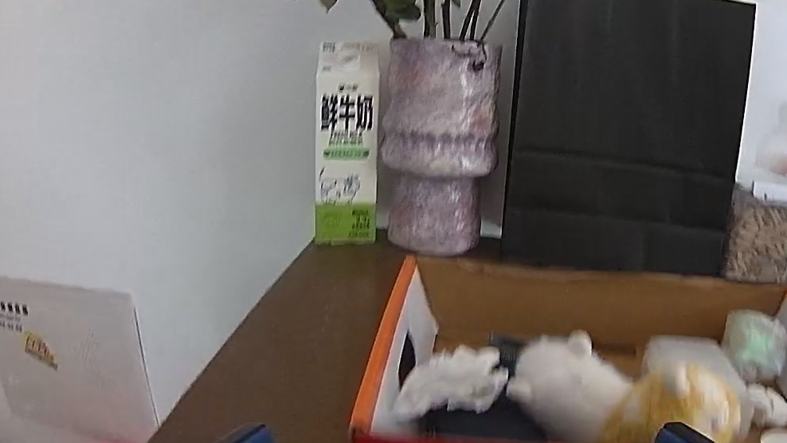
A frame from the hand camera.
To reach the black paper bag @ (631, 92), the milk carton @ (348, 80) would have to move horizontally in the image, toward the right.
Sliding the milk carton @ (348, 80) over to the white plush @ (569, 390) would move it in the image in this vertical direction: down.
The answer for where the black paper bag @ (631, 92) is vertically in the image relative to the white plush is up.
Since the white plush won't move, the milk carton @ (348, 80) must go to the right in the image to meet it.
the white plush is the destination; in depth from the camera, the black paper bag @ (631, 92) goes closer
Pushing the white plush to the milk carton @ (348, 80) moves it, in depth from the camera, farther
